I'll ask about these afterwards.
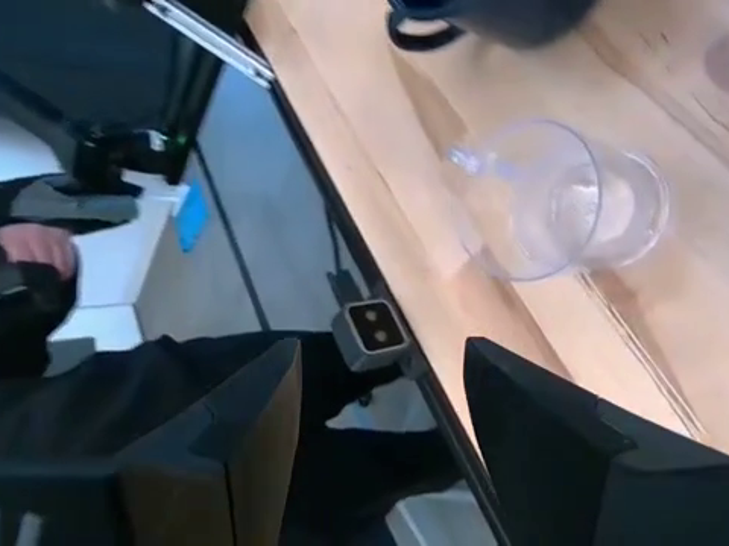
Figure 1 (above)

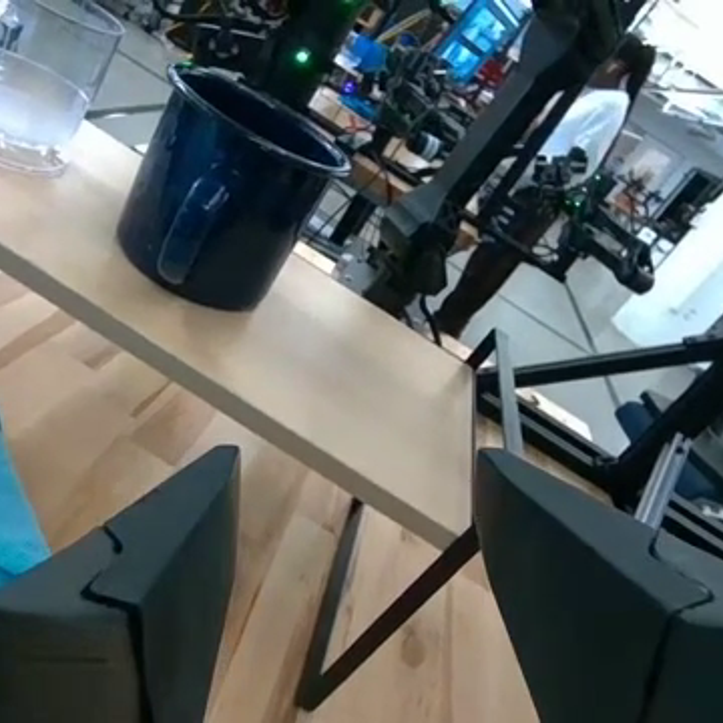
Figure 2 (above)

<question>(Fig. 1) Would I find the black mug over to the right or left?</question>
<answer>right</answer>
